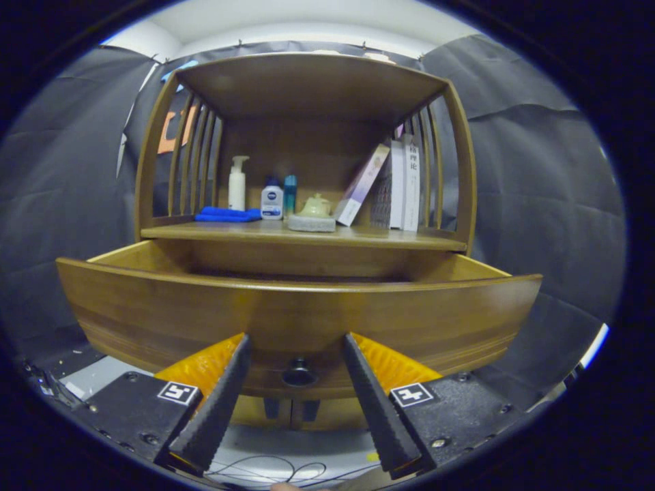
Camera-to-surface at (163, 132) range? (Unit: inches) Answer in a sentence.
The surface at (163, 132) sits about 28.2 inches away.
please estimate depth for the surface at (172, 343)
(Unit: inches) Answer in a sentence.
The surface at (172, 343) sits about 4.9 inches away.
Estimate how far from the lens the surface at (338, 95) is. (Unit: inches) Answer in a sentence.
I'd estimate 16.0 inches.
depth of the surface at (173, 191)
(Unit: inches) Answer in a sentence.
The depth is 13.7 inches.
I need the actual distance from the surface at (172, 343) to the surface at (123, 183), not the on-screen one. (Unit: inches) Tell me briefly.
approx 47.3 inches
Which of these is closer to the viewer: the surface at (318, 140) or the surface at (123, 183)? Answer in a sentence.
The surface at (318, 140) is the nearer one.
